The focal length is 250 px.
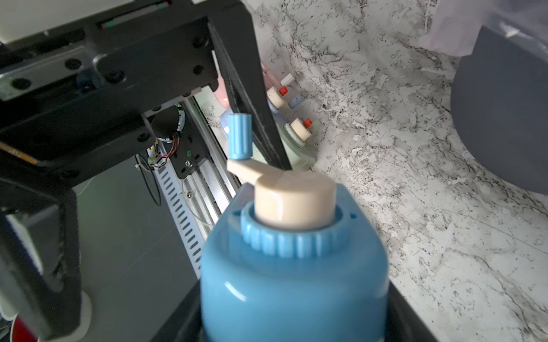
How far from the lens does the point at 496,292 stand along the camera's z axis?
0.255 m

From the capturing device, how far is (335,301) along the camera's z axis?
67mm

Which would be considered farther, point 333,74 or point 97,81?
point 333,74

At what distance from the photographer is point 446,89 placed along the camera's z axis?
282 mm

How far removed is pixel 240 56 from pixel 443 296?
0.316m

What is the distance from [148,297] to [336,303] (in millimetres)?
494

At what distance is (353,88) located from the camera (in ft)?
1.093

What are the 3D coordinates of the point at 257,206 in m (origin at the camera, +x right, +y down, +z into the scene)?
(-0.005, 0.010, 0.083)

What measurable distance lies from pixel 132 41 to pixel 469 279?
355mm

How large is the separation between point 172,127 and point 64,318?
14.78 inches

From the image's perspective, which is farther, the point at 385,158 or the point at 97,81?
the point at 385,158

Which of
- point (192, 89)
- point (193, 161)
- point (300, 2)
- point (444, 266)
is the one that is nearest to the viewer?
point (192, 89)

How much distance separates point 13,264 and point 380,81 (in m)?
0.351

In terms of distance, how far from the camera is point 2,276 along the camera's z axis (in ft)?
0.328

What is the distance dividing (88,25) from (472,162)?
350mm

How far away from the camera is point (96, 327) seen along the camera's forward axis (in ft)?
1.717

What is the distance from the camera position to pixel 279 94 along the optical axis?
30.9 cm

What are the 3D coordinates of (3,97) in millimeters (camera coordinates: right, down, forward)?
(-109, -28, 108)

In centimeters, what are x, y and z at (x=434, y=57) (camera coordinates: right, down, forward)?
(20.4, -13.5, 28.9)

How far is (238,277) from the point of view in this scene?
7.1cm

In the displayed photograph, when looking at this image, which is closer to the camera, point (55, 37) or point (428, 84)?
point (55, 37)

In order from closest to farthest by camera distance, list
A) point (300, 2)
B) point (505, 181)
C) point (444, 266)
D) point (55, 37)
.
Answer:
point (55, 37) < point (505, 181) < point (444, 266) < point (300, 2)

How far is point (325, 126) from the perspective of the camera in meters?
0.348
